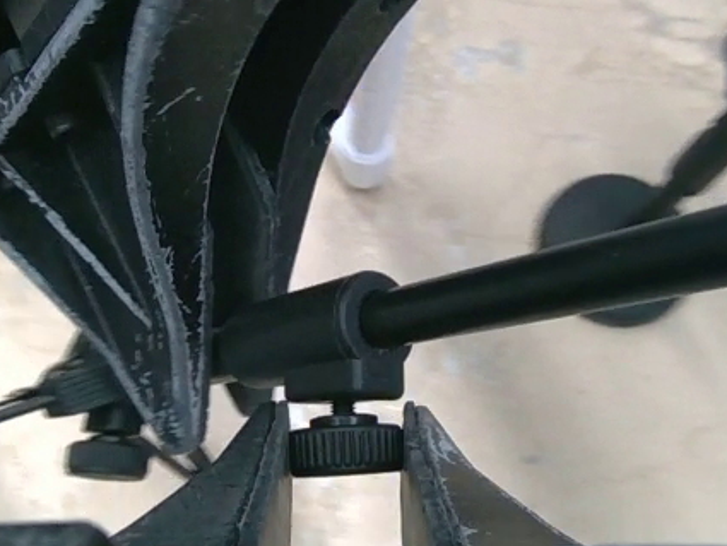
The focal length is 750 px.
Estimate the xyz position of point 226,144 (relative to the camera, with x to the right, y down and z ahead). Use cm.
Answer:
(-2.8, -2.7, 15.5)

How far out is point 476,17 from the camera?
581 mm

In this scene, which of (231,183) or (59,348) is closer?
(231,183)

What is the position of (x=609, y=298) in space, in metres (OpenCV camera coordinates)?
(0.033, 0.003, 0.098)

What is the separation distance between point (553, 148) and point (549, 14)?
4.72 inches

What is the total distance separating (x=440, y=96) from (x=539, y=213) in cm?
11.4

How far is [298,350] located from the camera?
0.135 metres

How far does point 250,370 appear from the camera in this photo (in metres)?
0.149

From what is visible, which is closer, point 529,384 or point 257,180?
point 257,180

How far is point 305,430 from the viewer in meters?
0.125

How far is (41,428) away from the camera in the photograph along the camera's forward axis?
17.78 inches

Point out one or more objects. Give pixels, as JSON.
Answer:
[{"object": "clip", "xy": [604, 221]}]

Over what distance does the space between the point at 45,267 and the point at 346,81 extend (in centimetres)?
7.9

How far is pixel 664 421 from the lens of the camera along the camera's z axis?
1.553 ft

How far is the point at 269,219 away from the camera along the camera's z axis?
15.7cm

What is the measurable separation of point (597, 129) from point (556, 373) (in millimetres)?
191

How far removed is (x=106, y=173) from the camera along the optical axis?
14.8 centimetres

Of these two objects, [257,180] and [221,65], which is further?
[257,180]
